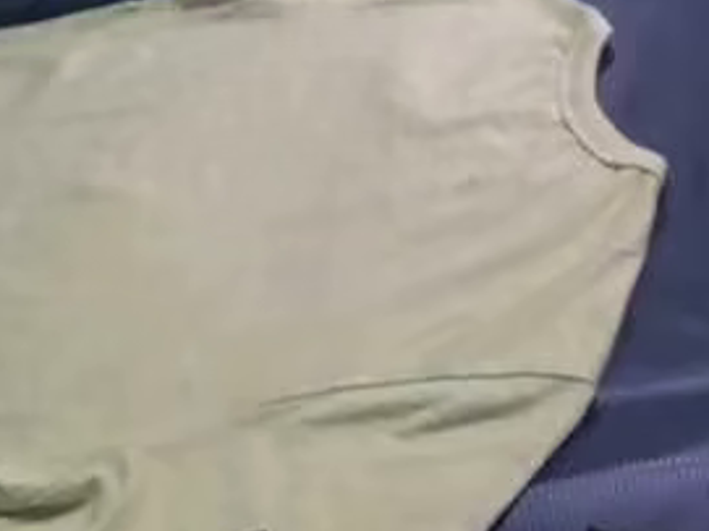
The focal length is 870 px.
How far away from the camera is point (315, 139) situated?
45.2 centimetres

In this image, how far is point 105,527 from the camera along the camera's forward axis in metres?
0.290

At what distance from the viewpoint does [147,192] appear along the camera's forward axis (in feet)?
1.474

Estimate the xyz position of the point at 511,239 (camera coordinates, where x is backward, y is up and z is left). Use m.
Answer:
(-0.360, 0.010, -0.066)

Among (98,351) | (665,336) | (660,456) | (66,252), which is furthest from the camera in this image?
(66,252)

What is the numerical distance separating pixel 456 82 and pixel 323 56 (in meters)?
0.093

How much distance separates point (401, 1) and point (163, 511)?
0.375m

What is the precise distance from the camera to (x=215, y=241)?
0.402m

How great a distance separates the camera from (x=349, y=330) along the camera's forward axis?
0.338 metres

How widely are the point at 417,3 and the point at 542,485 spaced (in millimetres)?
362

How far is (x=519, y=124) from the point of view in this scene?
0.424m

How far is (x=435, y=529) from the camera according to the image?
26.2 cm

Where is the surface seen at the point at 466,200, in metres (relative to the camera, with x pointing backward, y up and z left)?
(-0.387, 0.029, -0.050)

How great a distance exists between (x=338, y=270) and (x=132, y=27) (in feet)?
1.073

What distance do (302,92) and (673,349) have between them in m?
0.270

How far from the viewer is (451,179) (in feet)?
1.318

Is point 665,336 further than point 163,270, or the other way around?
point 163,270

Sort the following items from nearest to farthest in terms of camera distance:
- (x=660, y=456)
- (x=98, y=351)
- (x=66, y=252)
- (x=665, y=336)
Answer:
(x=660, y=456), (x=665, y=336), (x=98, y=351), (x=66, y=252)

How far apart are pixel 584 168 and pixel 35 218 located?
275 millimetres

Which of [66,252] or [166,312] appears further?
[66,252]

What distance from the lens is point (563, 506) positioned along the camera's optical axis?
0.261 metres

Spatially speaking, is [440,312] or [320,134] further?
[320,134]

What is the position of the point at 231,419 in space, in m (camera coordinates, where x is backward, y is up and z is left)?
(-0.317, -0.057, 0.045)
